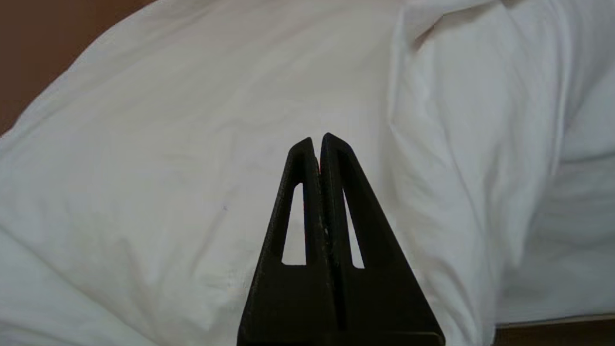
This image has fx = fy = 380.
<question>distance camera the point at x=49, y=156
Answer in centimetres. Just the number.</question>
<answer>47</answer>
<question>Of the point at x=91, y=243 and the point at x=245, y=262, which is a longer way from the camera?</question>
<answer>point at x=91, y=243</answer>
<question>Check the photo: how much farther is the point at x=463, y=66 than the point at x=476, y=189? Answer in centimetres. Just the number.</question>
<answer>6</answer>
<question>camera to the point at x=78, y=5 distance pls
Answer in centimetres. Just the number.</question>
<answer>194</answer>
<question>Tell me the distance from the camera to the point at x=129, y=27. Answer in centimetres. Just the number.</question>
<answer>81</answer>
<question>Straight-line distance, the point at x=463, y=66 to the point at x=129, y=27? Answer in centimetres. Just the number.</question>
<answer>75</answer>
